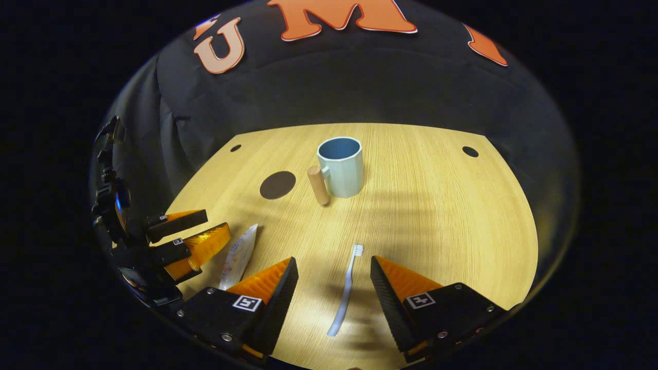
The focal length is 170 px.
Please verify whether the lens is less than 2.1 inches from the surface at 271,292. True or false?
Answer:
False
How far into the scene is the surface at 356,163, counting from the camera, in inches? Use a full sentence.
Answer:
The surface at 356,163 has a depth from the camera of 10.9 inches.
Estimate the distance from the camera to the surface at 346,257. Give it in inches. Use a full sentence.
Answer:
Seen from the camera, the surface at 346,257 lies at a depth of 10.1 inches.
How much distance lies between the surface at 304,200 and the surface at 346,257, point to point, in inches? Use a full sentence.
Answer:
Between the surface at 304,200 and the surface at 346,257, the distance is 6.4 inches.
I'm checking: the surface at 304,200 further than 34 inches from the camera? True or false?
Answer:
False
Which has the larger distance to the camera, the surface at 411,127 or the surface at 271,144? Use a full sentence.
Answer:
Between the surface at 411,127 and the surface at 271,144, the one lying at greater depth is the surface at 271,144.
Using depth, how far is the surface at 356,163 from the surface at 271,292, in inches? Use a full sentence.
Answer:
The distance from the surface at 356,163 to the surface at 271,292 is 9.7 inches.
